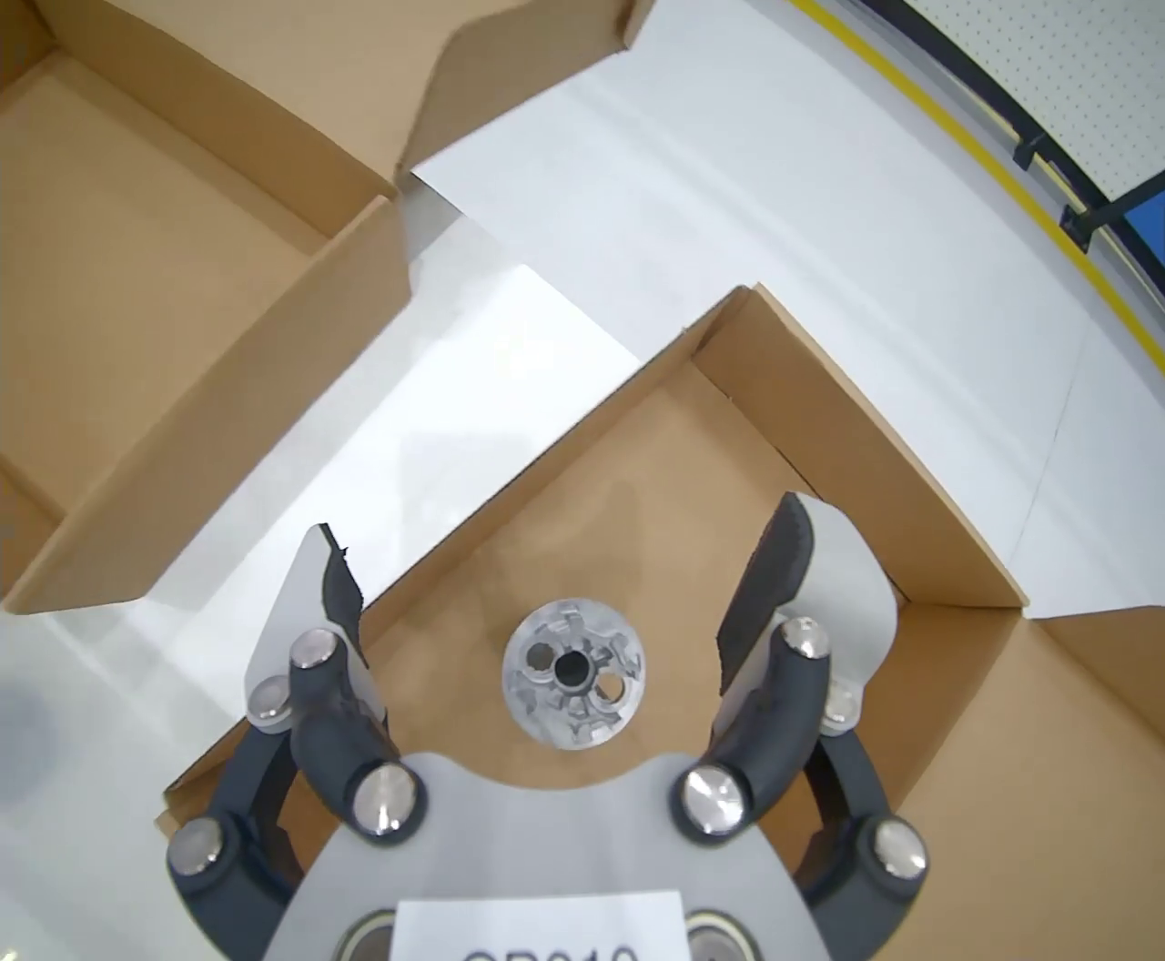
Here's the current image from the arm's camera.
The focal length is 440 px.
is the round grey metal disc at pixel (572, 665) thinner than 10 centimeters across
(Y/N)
Y
